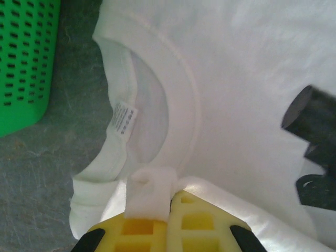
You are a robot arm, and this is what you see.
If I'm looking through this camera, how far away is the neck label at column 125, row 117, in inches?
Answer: 7.6
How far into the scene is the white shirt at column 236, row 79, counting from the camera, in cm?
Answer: 16.1
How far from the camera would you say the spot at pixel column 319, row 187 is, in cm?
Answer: 15.2
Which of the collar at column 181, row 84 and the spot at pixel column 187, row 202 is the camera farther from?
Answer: collar at column 181, row 84
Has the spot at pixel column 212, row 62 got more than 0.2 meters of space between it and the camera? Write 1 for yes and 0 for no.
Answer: 0
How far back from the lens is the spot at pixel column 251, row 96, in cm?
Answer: 16.0
